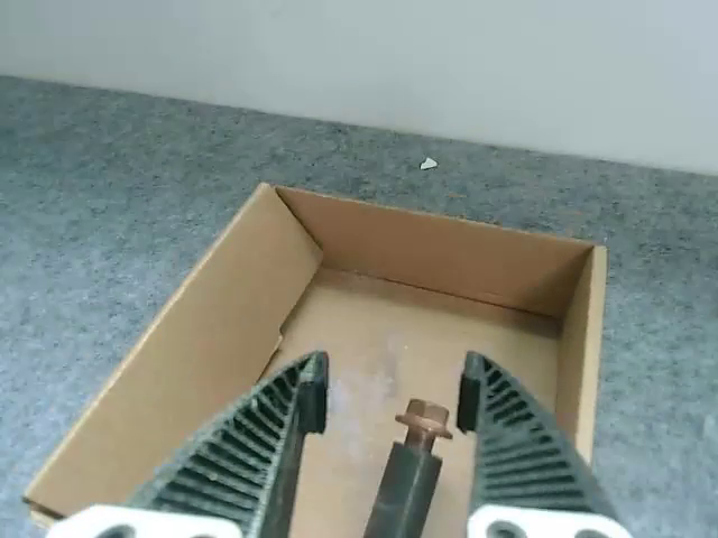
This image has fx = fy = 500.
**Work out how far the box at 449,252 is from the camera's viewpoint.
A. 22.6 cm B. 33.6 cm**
A

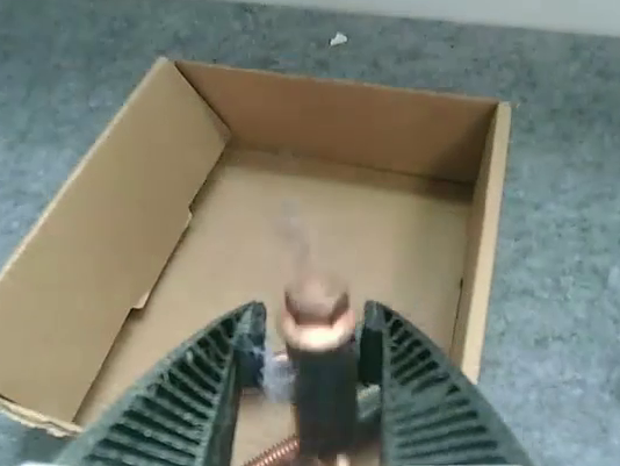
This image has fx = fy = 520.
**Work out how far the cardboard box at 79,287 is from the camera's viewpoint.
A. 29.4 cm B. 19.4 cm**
B

